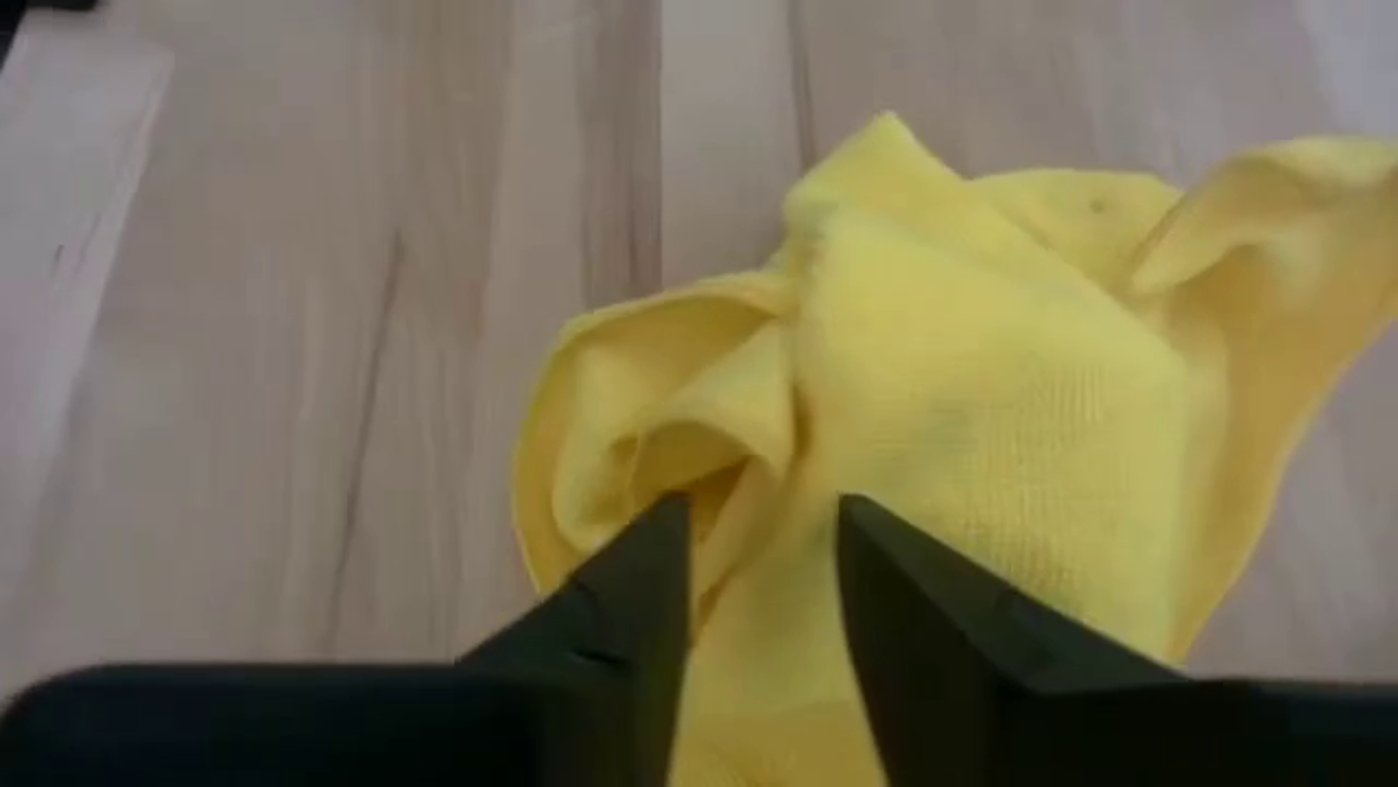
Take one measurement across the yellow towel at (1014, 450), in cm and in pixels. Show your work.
Actual span ≈ 15.4 cm
Edges: (518, 450), (1289, 450)
Span in pixels = 1289 - 518 = 771 px
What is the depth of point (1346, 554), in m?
0.182
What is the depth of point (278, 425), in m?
0.166
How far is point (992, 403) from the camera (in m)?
0.115
